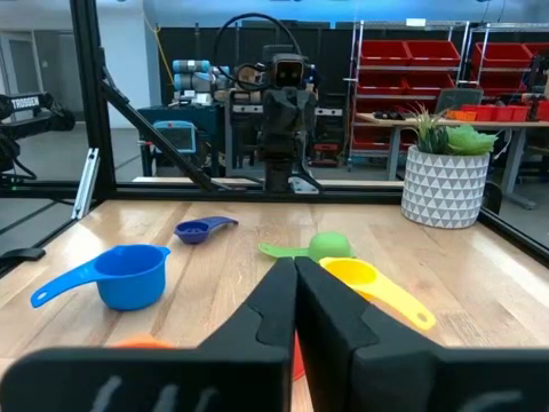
Question: The small green plastic measuring cup — left of the gripper or not?
Answer: no

Question: What is the projected distance from the fingertips to the small green plastic measuring cup along the approach direction? Roughly is fine.
Answer: Estimated 0.36 metres.

